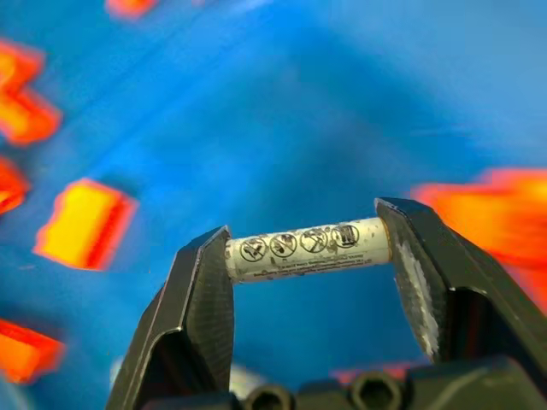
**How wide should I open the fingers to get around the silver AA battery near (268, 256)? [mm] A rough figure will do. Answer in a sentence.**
It's about 13 mm across.

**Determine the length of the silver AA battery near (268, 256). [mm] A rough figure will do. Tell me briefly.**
Maybe 45 mm.

